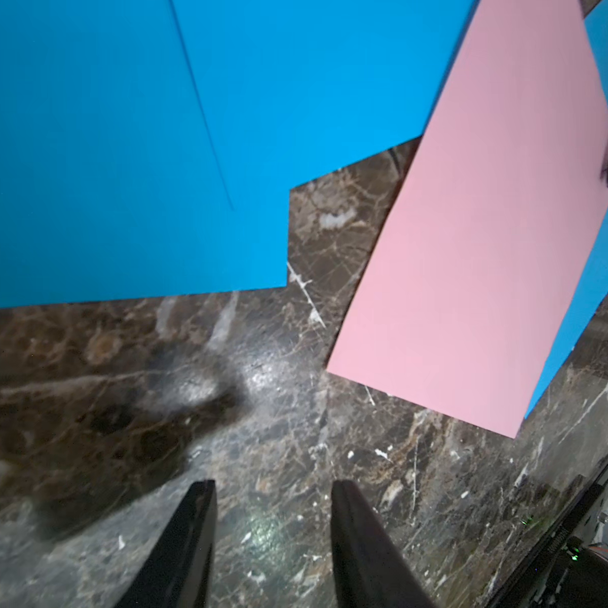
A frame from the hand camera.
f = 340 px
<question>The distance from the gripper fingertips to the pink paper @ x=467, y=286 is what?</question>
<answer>About 12.7 cm.</answer>
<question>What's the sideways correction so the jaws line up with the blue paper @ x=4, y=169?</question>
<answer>5.4 cm left.</answer>
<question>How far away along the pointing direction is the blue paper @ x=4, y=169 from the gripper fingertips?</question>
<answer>About 1.0 cm.</answer>
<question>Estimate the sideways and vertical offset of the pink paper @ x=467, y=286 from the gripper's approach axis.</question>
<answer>9.2 cm right; 2.3 cm up.</answer>
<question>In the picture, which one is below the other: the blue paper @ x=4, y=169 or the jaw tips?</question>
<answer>The jaw tips.</answer>
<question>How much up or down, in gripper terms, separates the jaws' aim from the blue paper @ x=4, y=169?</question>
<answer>8.0 cm up.</answer>
